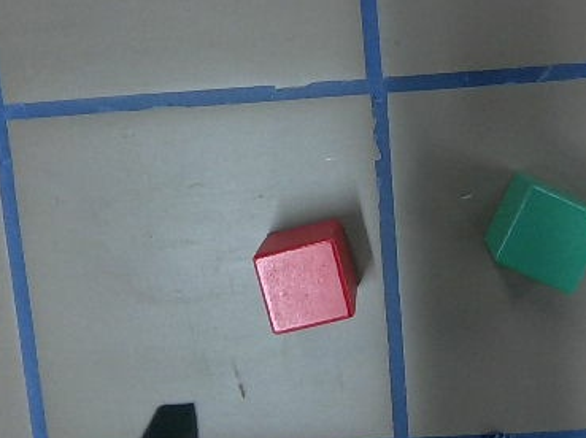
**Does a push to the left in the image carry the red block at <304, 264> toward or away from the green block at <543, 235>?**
away from

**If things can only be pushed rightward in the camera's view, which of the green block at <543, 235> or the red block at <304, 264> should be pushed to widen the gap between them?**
the green block

